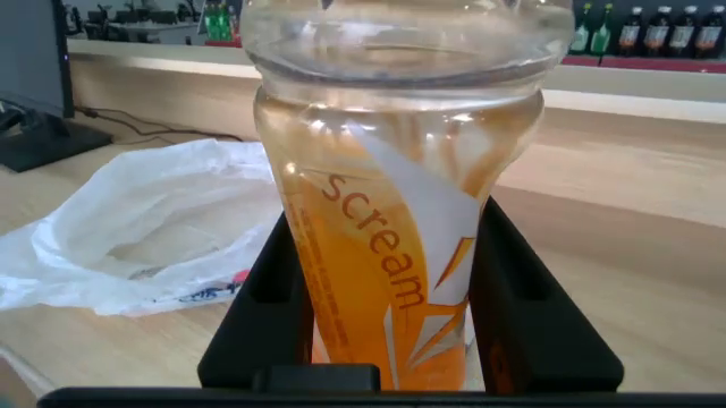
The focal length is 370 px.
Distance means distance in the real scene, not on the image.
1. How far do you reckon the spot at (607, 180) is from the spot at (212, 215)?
Approximately 51.1 centimeters
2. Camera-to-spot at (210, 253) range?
Approximately 38.5 centimeters
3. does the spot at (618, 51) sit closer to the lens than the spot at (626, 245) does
No
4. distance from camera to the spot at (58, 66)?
Approximately 57.7 centimeters
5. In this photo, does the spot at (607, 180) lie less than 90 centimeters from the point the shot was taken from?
Yes
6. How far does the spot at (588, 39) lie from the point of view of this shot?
Approximately 154.0 centimeters
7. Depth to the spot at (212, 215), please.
Approximately 44.8 centimeters
